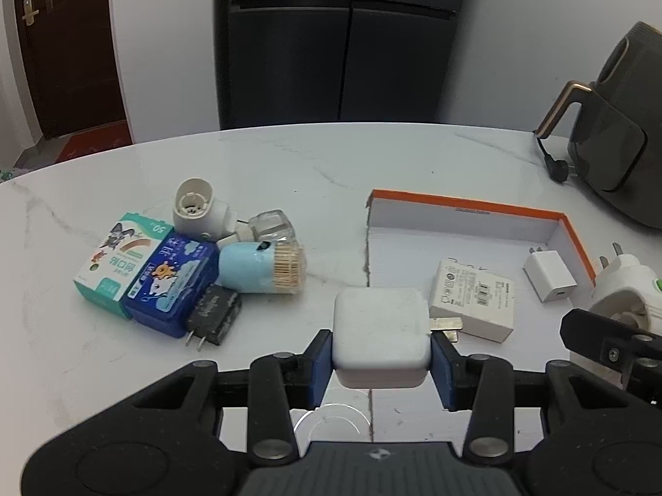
Suppose the orange-rimmed white box at column 462, row 208 gets bumped leftward in the photo. Does that move it toward the centre?
a. yes
b. no
Answer: a
When handing tools across in bottom-to-top image order, which of the dark air fryer or the flat white labelled adapter at column 475, row 298 passes over first?
a. the flat white labelled adapter
b. the dark air fryer
Answer: a
Of the black plug adapter at column 212, row 313 or the white square charger at column 379, row 333, which would a left-moving sweep hit last?
a. the black plug adapter
b. the white square charger
Answer: a
In which direction, rightward or leftward from the camera, would a sideways sweep of the black plug adapter at column 212, row 313 bring it into contact with the flat white labelled adapter at column 475, row 298?
a. rightward
b. leftward
Answer: a
If you cut the photo in half but wanted to keep the flat white labelled adapter at column 475, row 298, which half would you keep, left or right?
a. left
b. right
Answer: b
Suppose you stand behind the camera facing the same way. Which shoulder, right or left, is the dark air fryer farther from?
a. right
b. left
Answer: b
